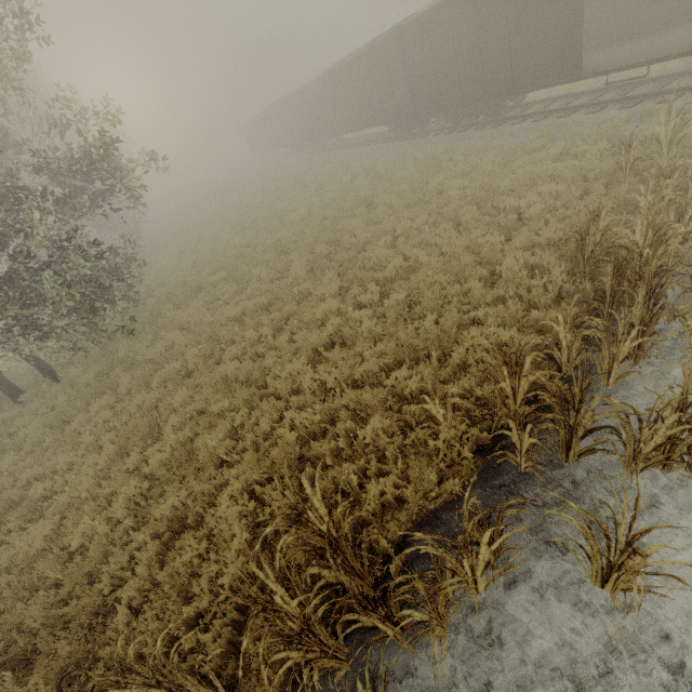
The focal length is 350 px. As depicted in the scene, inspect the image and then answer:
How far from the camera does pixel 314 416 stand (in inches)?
237

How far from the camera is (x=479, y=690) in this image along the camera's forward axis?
334 centimetres

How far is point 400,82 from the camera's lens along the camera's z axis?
57.5ft

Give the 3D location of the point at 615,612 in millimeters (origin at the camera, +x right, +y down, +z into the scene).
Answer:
(2654, 2622, 3404)

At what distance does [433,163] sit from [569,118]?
16.9 feet

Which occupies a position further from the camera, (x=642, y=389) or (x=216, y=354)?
(x=216, y=354)

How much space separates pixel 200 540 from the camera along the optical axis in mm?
5469

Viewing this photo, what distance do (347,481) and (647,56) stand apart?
45.3ft

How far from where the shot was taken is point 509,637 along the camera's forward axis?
139 inches

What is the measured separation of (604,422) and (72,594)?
837cm

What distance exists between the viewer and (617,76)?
48.3ft

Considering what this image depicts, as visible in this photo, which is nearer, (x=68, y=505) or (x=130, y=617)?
(x=130, y=617)

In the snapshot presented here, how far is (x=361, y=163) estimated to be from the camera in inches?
812

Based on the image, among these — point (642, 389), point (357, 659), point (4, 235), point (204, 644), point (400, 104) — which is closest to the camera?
point (357, 659)

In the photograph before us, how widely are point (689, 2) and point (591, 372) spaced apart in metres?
13.7

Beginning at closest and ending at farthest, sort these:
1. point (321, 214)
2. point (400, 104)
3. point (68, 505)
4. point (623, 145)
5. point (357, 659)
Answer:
point (357, 659) < point (68, 505) < point (623, 145) < point (321, 214) < point (400, 104)

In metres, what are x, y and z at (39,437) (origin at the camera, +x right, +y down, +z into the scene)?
(-8.70, 2.59, 9.82)

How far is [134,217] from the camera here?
92.3 feet

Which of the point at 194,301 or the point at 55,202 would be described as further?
the point at 194,301

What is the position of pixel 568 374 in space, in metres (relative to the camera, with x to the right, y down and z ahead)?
(3.47, 0.45, 5.40)

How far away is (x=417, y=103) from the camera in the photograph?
1789cm
